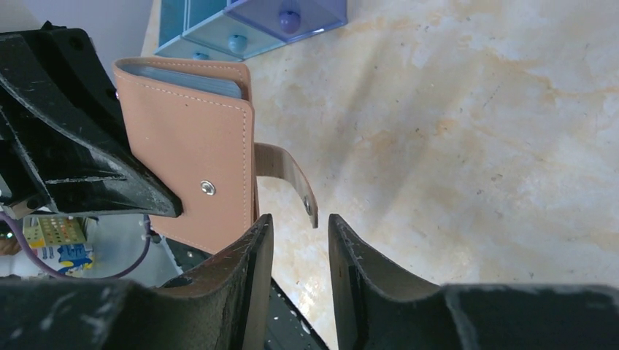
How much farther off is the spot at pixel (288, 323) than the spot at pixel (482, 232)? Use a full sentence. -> Relative to the spot at pixel (482, 232), the spot at pixel (288, 323) is further back by 4.3 in.
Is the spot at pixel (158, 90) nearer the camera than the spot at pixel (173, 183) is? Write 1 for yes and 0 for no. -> 1
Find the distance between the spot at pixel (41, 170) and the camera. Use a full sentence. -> In this image, the depth of the spot at pixel (41, 170) is roughly 7.0 in.
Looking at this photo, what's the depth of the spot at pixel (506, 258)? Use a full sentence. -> In this image, the depth of the spot at pixel (506, 258) is roughly 7.5 in.
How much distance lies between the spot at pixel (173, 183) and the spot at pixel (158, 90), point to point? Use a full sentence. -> The segment joining the spot at pixel (173, 183) and the spot at pixel (158, 90) has a length of 2.1 in.
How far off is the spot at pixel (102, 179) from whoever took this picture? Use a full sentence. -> Measured from the camera, the spot at pixel (102, 179) is 7.0 in away.
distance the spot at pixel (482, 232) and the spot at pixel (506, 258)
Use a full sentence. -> The distance separating the spot at pixel (482, 232) and the spot at pixel (506, 258) is roughly 0.8 in.
